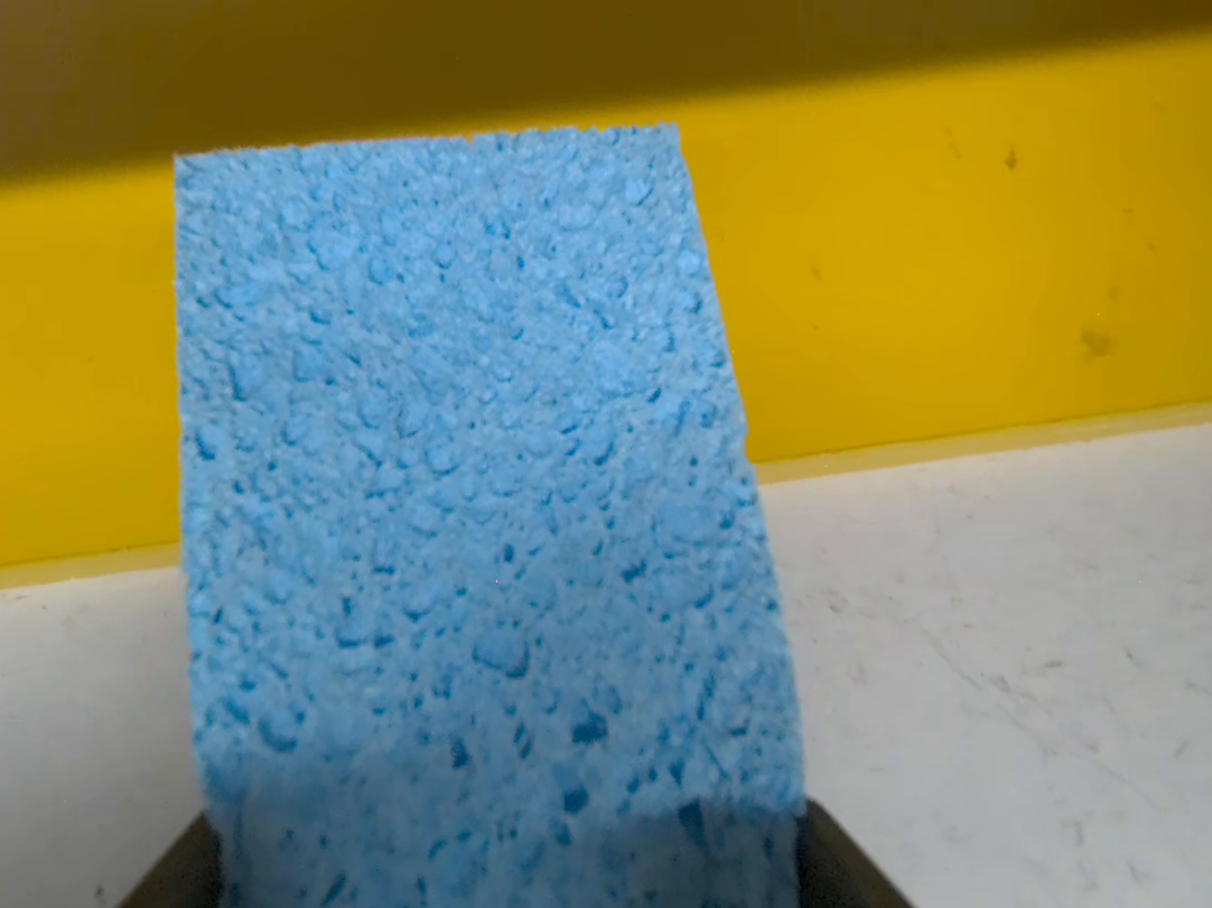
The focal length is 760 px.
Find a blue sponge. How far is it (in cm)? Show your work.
Position in the image: (491, 674)
Edges: (190, 627), (776, 605)
Apparent size = sqrt((776 - 190)^2 + (627 - 605)^2) = 586 px
Actual size ≈ 7.2 cm
Depth = focal length * actual size / apparent size = 760 * 7.2 / 586 = 9.3 cm
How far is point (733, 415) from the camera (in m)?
0.10
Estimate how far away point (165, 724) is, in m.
0.15
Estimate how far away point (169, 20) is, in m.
0.23
